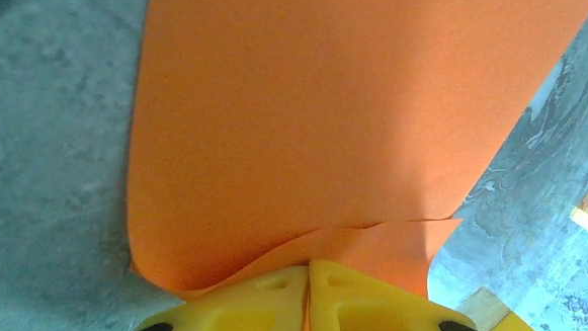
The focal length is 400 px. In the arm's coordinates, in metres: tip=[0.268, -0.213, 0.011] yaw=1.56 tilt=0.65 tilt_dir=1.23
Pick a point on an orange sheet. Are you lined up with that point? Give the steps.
Orange sheet: at (348, 47)
Spot straight below the gripper: (300, 281)
Error right in the image ≈ 0.008 m
Error up in the image ≈ 0.058 m
Image right, in the arm's axes = (cos(yaw), sin(yaw)) = (cos(1.56), sin(1.56)) = (0.011, 1.000)
Image up, in the arm's axes = (-sin(yaw), cos(yaw)) = (-1.000, 0.011)
Move = error right × image right + error up × image up = 0.008 × (0.011, 1.000) + 0.058 × (-1.000, 0.011) = (-0.058, 0.009) m
Target = tip + move = (0.268, -0.213) + (-0.058, 0.009) = (0.210, -0.204) m
Distance to move = √((-0.058)² + 0.009²) = 0.059 m
Lined up (within 0.02 m)? 0.059 ≥ 0.02, so no
